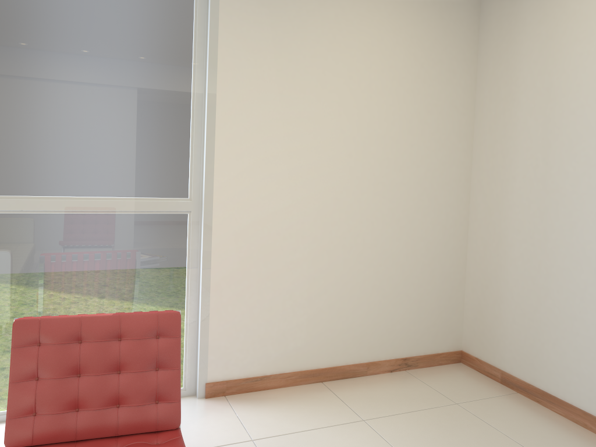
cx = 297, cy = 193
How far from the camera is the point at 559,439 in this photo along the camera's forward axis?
2957 mm

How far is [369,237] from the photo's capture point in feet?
12.2

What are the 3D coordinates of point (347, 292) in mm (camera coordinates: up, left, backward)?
(-708, -354, -3670)

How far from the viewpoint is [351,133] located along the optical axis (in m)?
3.61

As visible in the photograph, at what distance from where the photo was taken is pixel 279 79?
337 centimetres

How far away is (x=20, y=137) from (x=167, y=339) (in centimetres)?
146

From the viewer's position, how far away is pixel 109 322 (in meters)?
2.26

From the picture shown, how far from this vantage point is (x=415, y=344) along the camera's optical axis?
393cm

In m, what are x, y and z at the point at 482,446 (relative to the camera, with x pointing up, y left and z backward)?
(-1.40, -1.02, -2.85)

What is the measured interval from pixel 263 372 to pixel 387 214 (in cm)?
141

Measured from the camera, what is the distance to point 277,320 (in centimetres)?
347

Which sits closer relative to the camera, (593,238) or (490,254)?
(593,238)

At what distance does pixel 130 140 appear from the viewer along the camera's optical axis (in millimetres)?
3093

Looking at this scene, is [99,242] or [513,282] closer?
[99,242]

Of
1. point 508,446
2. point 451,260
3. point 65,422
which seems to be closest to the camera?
point 65,422

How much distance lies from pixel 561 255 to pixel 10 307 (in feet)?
10.9

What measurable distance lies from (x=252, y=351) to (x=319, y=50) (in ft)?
6.76

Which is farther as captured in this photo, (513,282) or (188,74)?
(513,282)

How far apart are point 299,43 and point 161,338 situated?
207 centimetres

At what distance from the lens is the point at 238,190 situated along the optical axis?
3308mm

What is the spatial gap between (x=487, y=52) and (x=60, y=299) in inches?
134

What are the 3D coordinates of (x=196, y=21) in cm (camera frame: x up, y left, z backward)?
(106, 63, -320)

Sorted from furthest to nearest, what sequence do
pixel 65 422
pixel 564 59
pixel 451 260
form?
1. pixel 451 260
2. pixel 564 59
3. pixel 65 422
